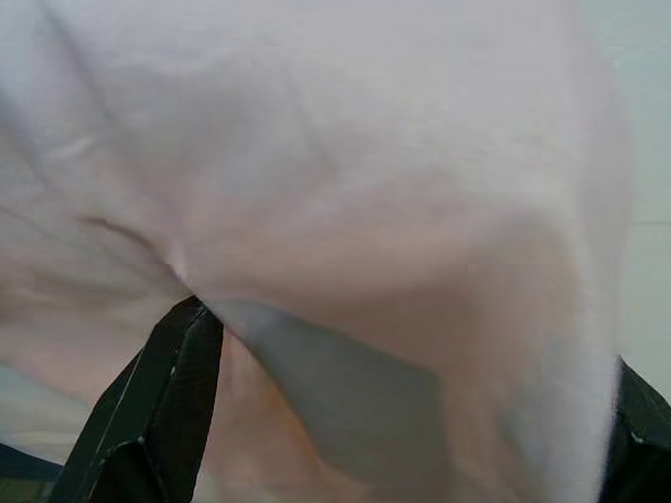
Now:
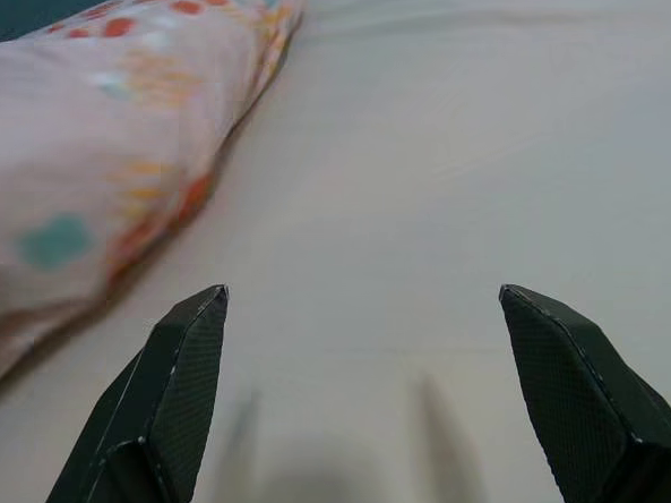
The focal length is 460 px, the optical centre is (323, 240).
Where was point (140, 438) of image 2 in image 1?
on the gripper
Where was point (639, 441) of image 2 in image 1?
on the gripper
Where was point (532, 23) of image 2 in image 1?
out of view
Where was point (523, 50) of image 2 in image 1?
out of view
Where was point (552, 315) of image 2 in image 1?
on the gripper
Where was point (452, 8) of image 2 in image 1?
out of view
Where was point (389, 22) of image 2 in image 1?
out of view
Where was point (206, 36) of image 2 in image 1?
out of view
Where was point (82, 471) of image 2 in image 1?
on the gripper
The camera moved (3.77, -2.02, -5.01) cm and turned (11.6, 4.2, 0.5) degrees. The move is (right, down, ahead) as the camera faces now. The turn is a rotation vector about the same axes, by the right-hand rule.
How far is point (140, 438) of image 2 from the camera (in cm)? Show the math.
Match in image 1: it moves with the camera, so can't triangulate
Estimated depth ≈ 6.4 cm
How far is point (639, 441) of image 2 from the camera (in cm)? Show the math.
Match in image 1: it moves with the camera, so can't triangulate
Estimated depth ≈ 6.3 cm
